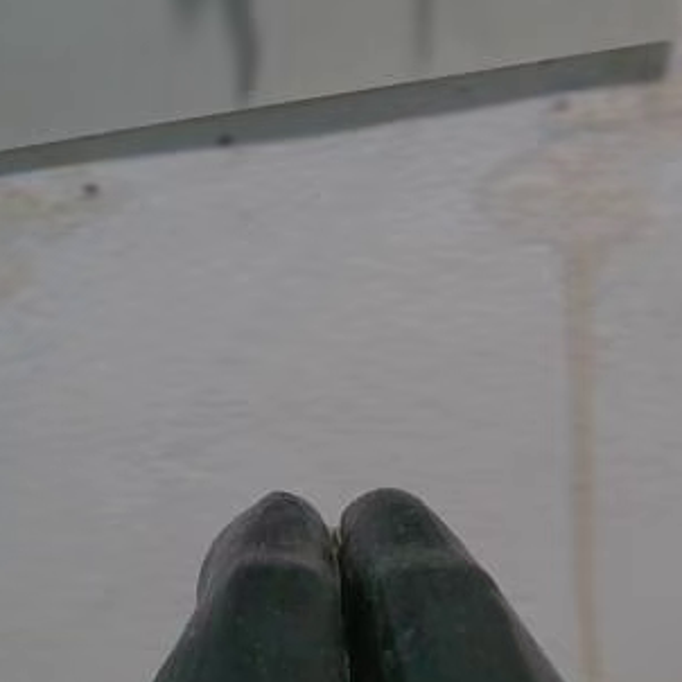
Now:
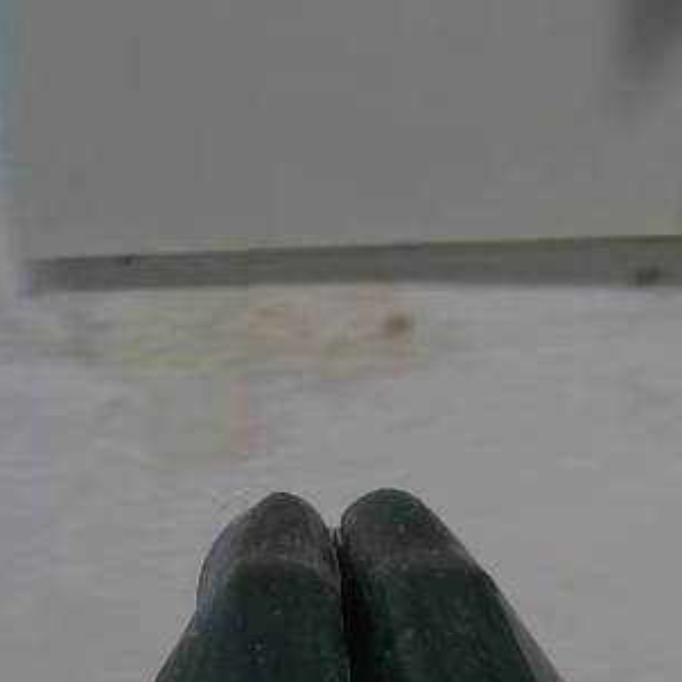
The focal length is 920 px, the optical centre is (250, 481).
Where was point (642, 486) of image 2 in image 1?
[253, 270]
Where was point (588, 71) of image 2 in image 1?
[163, 22]
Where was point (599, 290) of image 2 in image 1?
[200, 151]
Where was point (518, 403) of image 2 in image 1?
[171, 228]
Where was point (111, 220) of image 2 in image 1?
out of view
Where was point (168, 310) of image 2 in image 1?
out of view
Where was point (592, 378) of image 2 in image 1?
[209, 206]
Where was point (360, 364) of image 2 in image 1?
[73, 218]
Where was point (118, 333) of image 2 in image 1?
out of view
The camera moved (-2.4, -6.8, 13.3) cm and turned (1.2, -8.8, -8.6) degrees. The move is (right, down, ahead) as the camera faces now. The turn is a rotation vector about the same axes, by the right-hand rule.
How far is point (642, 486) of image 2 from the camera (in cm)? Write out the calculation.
Match in image 1: (253, 270)
Lens distortion: small
Without the rotation = (253, 270) rotated by (-1.2, 8.8, 8.6) degrees = (425, 301)
Parallax in x = 425 − 642 = -217 px
Pixels from centre = 425 − 250 = 175 px
Depth = (focal length × move right − pixels from centre × move ahead) / parallax = (920 × (-2.4) − 175 × 13.3) / (-217) = (-2208 − 2327.5) / (-217) = -4535.5 / (-217) = 20.9 cm
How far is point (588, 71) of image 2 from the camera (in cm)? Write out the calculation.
Match in image 1: (163, 22)
Lens distortion: small
Without the rotation = (163, 22) rotated by (-1.2, 8.8, 8.6) degrees = (372, 47)
Parallax in x = 372 − 588 = -216 px
Pixels from centre = 372 − 250 = 122 px
Depth = (focal length × move right − pixels from centre × move ahead) / parallax = (920 × (-2.4) − 122 × 13.3) / (-216) = (-2208 − 1622.6) / (-216) = -3830.6 / (-216) = 17.7 cm
